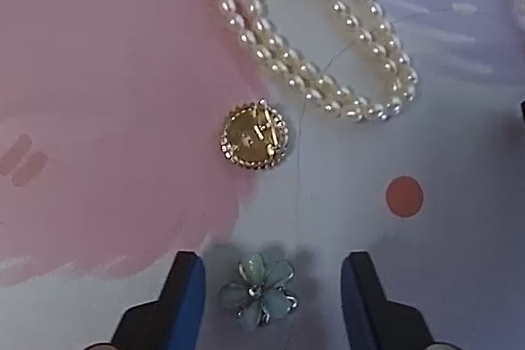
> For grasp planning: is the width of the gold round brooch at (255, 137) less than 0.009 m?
no
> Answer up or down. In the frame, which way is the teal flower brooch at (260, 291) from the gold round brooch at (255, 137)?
down
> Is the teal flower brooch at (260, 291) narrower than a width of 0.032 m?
yes
